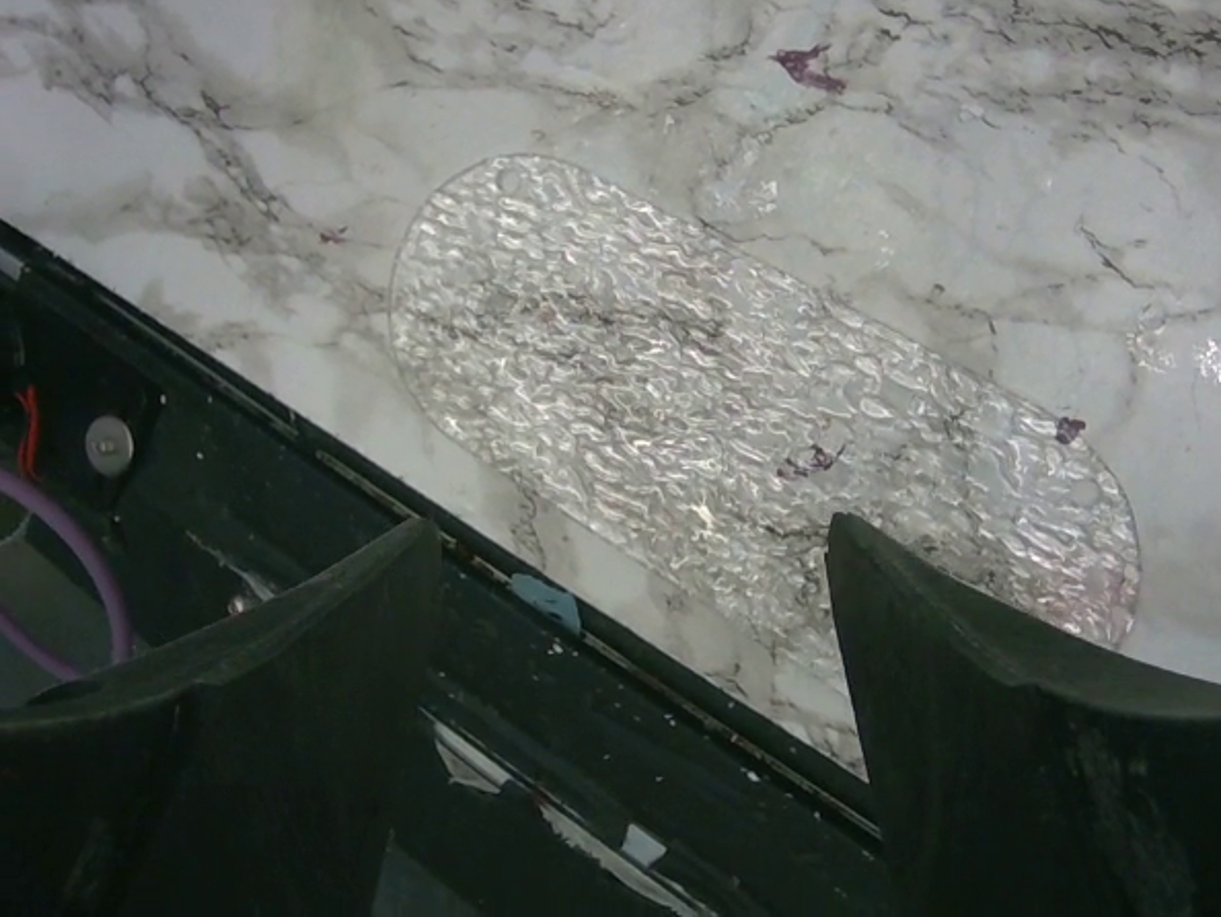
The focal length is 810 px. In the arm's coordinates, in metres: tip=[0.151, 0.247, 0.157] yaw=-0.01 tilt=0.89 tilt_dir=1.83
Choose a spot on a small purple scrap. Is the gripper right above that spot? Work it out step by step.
Small purple scrap: at (796, 62)
Where the gripper would land: (777, 474)
Error right in the image ≈ 0.010 m
Error up in the image ≈ 0.141 m
Image right, in the arm's axes = (cos(yaw), sin(yaw)) = (cos(-0.01), sin(-0.01)) = (1.000, -0.010)
Image up, in the arm's axes = (-sin(yaw), cos(yaw)) = (0.010, 1.000)
Move = error right × image right + error up × image up = 0.010 × (1.000, -0.010) + 0.141 × (0.010, 1.000) = (0.011, 0.141) m
Target = tip + move = (0.151, 0.247) + (0.011, 0.141) = (0.162, 0.388) m
Distance to move = √(0.011² + 0.141²) = 0.141 m
Lined up (within 0.02 m)? 0.141 ≥ 0.02, so no
